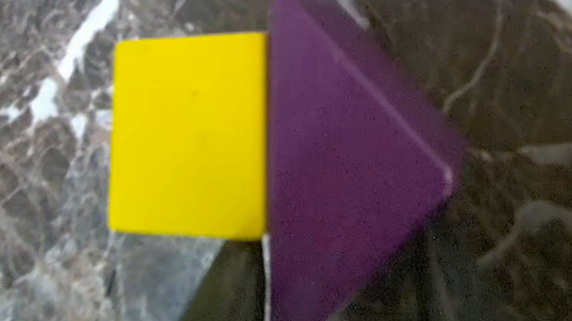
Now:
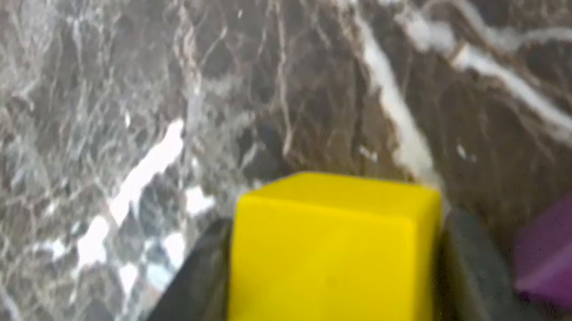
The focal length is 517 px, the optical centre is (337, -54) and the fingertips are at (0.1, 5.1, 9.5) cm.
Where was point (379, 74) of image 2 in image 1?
out of view
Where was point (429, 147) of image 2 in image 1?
out of view
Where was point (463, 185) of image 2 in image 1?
out of view
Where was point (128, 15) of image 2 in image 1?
out of view
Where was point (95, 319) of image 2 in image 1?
[52, 166]
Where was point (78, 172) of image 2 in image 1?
[25, 43]
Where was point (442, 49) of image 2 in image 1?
out of view
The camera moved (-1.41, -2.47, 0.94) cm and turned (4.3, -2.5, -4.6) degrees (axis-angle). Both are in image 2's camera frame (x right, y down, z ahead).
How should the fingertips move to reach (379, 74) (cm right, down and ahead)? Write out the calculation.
In image 1: out of view, so can't triangulate
Depth ≈ 11.1 cm
Right of the camera = (x - centre x) × depth / focal length = (379 - 337) × 11.1 / 517 = 0.9 cm
Down from the camera = (y - centre y) × depth / focal length = (74 - (-54)) × 11.1 / 517 = 2.7 cm
From the fingertips = (right, down, depth) - fingertips = (0.9, 2.7, 11.1) - (0.1, 5.1, 9.5) = (0.8, -2.4, 1.6) cm
Is that point where the fingertips would close? no
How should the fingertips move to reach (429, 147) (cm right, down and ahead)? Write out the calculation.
In image 1: out of view, so can't triangulate
Depth ≈ 10.5 cm
Right of the camera ≈ 1.8 cm
Down from the camera ≈ 3.8 cm
From the fingertips = (right, down, depth) - fingertips = (1.8, 3.8, 10.5) - (0.1, 5.1, 9.5) = (1.7, -1.3, 1.0) cm
Is that point where the fingertips would close? maybe
